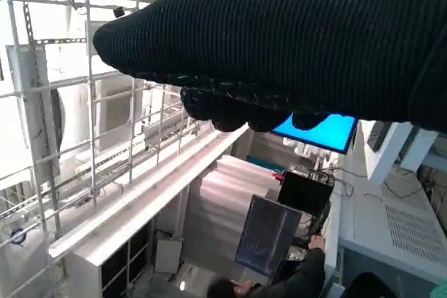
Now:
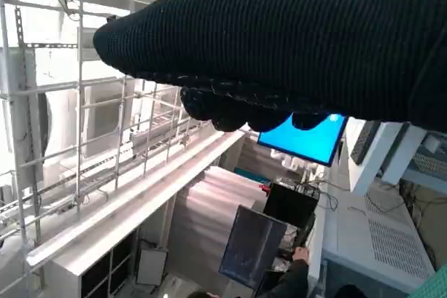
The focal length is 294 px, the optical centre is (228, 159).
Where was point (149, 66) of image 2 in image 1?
on the gripper
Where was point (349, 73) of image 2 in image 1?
on the gripper
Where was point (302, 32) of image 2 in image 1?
on the gripper
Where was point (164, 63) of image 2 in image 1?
on the gripper
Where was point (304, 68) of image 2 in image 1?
on the gripper
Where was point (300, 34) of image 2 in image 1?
on the gripper
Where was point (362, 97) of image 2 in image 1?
on the gripper
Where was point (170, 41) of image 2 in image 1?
on the gripper
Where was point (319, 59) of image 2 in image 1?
on the gripper
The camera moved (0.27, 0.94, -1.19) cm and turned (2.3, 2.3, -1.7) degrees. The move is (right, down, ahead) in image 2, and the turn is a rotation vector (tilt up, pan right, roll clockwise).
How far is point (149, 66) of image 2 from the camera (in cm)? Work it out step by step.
Same point in image 1: it moves with the camera, so can't triangulate
Depth ~ 7.5 cm
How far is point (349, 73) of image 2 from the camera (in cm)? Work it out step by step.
Same point in image 1: it moves with the camera, so can't triangulate
Depth ~ 5.7 cm
